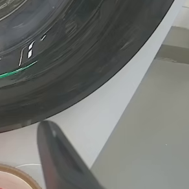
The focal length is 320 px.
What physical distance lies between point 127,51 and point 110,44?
0.023 meters

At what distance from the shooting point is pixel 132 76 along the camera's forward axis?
1.630ft

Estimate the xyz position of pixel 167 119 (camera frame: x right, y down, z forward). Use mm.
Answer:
(204, 73, 1084)

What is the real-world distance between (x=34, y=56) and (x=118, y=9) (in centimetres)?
10.8

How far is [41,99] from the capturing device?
0.410 meters

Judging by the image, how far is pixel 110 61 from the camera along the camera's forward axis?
41.0 centimetres

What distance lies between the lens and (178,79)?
4.345 feet

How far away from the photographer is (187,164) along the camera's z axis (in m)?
0.937

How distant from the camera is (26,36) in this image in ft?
1.338

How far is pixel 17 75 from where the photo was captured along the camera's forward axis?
0.392 metres

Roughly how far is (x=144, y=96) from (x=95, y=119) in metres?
0.633

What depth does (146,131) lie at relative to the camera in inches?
39.22

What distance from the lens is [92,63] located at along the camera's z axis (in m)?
0.405

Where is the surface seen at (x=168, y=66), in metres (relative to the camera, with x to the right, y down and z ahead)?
(0.269, -0.109, 1.390)

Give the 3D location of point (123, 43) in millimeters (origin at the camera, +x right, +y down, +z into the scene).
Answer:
(32, -59, 401)

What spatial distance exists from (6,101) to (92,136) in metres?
0.195
